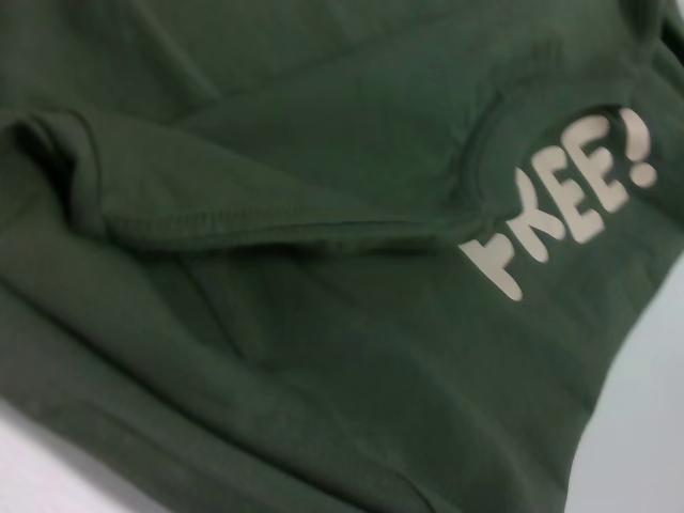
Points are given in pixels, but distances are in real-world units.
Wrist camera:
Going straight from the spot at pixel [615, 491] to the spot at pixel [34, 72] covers 29.2 cm.
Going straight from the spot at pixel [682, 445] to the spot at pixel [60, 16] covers 34.5 cm.
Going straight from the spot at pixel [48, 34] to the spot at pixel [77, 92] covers 2.1 cm.
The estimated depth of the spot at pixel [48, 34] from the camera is 22.2 cm.
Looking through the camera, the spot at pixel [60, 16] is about 22.5 cm away.
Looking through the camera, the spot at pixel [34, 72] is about 21.6 cm away.
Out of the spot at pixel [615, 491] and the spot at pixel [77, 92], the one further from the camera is the spot at pixel [615, 491].
